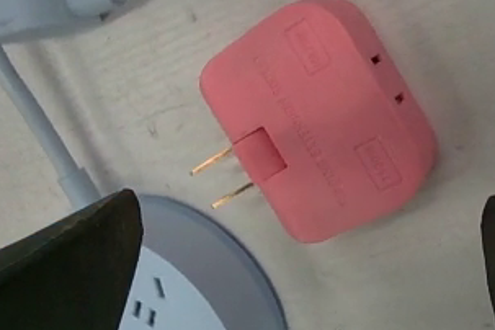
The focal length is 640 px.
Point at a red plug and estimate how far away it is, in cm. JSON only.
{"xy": [327, 129], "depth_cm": 18.2}
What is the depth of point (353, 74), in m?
0.173
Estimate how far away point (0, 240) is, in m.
0.288
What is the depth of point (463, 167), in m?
0.187
